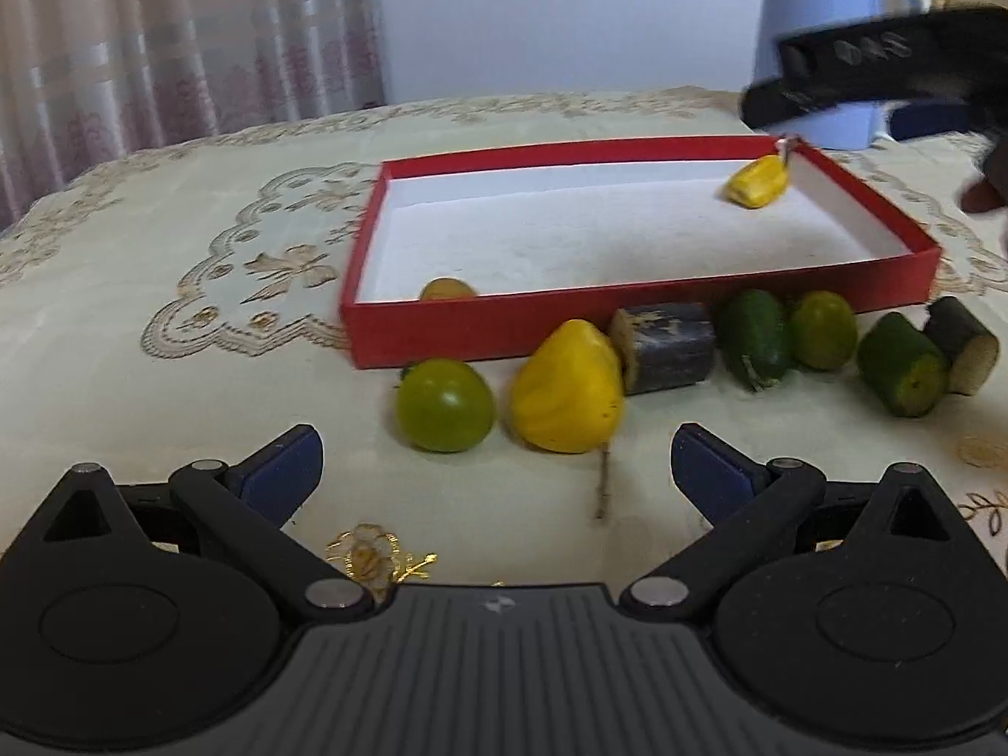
foreground pick, the yellow fruit @ (566, 394) vs the red box = The yellow fruit.
width of the green tomato @ (443, 400) in scene = 35 millimetres.
the green tomato @ (443, 400) depth (from camera) = 186 millimetres.
the yellow fruit @ (566, 394) breadth = 39 millimetres.
line length the yellow fruit @ (566, 394) to the green tomato @ (443, 400) = 42 millimetres.
